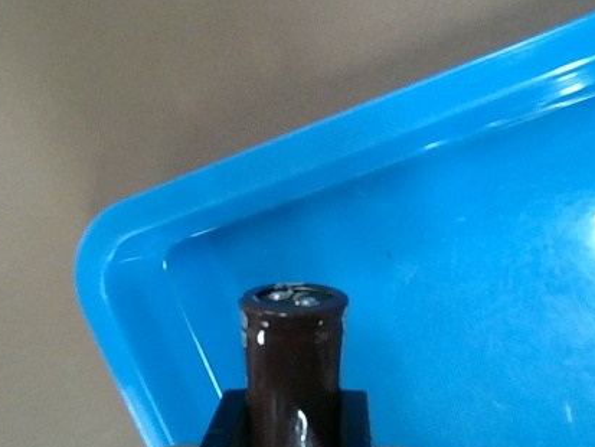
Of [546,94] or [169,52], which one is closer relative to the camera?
[546,94]

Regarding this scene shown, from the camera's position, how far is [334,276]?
0.22 meters

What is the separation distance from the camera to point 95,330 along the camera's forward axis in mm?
227

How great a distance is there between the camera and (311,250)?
22.4 centimetres

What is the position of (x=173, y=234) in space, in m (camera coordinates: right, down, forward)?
(-0.048, 0.004, 0.222)

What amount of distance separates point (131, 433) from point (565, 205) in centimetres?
22.1

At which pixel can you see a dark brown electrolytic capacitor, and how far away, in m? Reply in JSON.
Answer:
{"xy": [291, 385], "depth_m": 0.142}

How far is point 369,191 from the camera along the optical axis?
213 mm

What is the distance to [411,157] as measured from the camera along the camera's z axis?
0.20 metres

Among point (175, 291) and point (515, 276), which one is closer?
point (515, 276)

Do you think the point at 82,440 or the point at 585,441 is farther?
the point at 82,440

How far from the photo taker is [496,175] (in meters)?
0.20

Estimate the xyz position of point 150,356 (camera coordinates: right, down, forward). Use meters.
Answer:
(-0.060, 0.055, 0.233)

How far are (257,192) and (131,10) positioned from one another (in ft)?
0.30

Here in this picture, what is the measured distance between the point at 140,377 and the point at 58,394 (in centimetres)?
7.6

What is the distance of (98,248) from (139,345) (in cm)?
4.4

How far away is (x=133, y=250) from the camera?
0.22 meters

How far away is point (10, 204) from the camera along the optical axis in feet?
0.85
